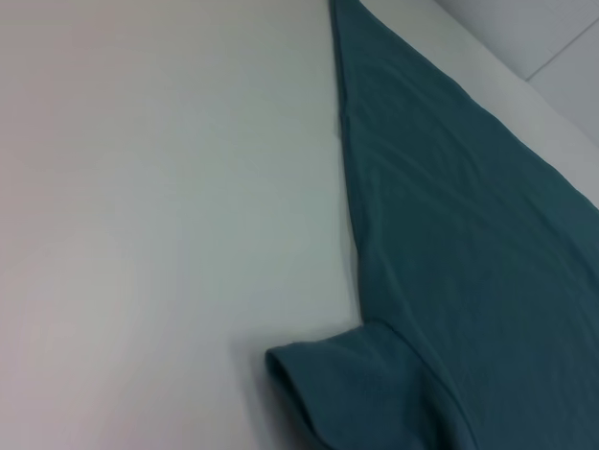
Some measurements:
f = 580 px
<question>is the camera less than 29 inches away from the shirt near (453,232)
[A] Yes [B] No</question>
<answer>A</answer>
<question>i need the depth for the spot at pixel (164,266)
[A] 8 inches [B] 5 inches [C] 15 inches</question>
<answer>A</answer>
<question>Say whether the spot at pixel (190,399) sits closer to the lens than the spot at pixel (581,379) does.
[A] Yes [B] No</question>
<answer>A</answer>
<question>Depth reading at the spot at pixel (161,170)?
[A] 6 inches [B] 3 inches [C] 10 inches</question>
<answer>C</answer>
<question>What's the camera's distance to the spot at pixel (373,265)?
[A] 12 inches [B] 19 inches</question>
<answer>A</answer>
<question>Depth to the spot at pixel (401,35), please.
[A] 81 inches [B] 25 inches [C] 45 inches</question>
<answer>B</answer>
